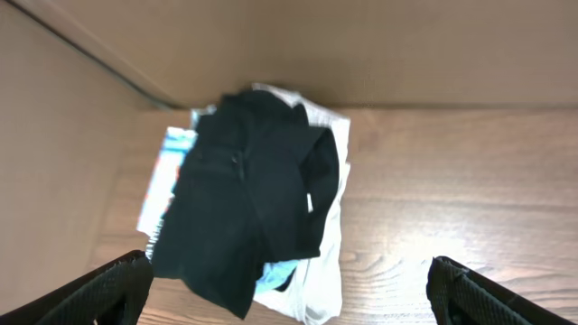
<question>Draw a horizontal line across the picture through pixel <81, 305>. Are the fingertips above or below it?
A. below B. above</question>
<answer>B</answer>
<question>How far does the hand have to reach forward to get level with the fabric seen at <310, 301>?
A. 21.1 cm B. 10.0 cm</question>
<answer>A</answer>
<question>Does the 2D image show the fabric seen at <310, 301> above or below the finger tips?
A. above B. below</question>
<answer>B</answer>
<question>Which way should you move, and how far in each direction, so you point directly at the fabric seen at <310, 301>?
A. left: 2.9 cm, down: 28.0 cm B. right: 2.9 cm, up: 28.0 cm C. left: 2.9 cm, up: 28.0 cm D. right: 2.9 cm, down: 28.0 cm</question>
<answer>D</answer>
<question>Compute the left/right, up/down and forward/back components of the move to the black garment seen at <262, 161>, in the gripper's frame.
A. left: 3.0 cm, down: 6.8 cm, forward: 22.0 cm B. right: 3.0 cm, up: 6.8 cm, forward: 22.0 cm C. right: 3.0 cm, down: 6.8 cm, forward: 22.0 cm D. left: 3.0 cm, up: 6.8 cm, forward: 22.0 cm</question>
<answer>A</answer>
